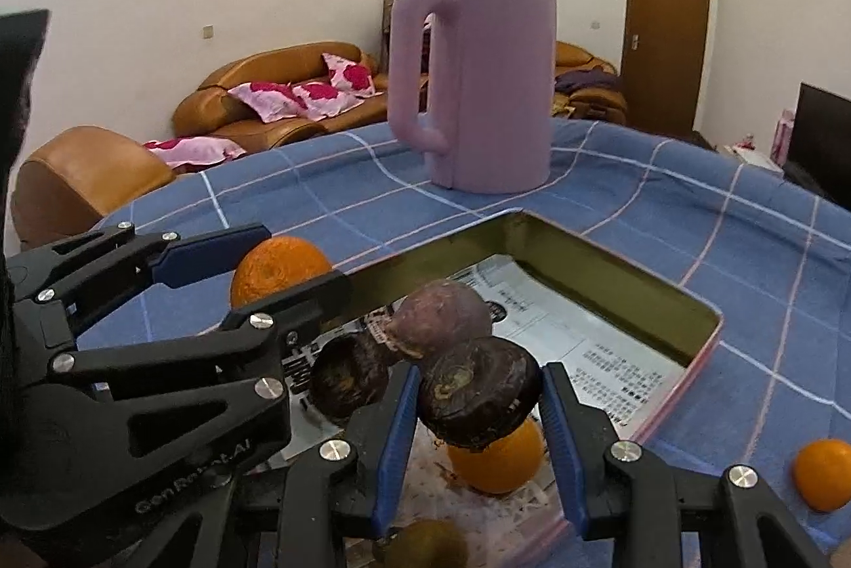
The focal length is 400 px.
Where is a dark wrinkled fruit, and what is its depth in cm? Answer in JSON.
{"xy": [479, 391], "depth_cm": 10.8}
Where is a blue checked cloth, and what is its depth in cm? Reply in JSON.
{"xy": [799, 289], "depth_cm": 25.6}
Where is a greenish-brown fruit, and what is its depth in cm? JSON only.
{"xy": [422, 559], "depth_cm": 10.4}
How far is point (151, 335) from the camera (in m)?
0.201
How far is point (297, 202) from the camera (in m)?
0.352
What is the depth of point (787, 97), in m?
1.800
